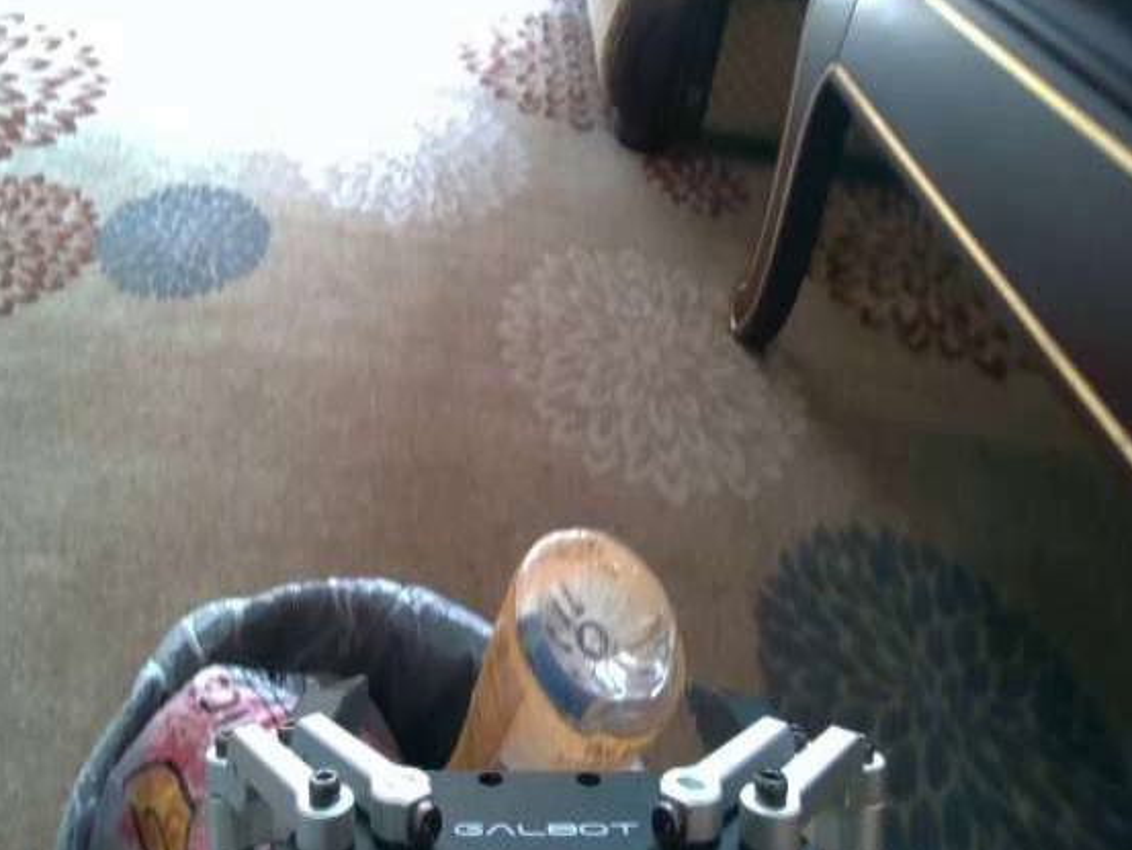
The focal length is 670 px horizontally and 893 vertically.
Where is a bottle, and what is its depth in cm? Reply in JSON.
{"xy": [576, 642], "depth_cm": 19.9}
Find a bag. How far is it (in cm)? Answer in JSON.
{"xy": [166, 818], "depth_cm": 24.4}
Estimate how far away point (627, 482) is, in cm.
81.1
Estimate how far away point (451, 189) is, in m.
1.175
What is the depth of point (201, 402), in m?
0.803
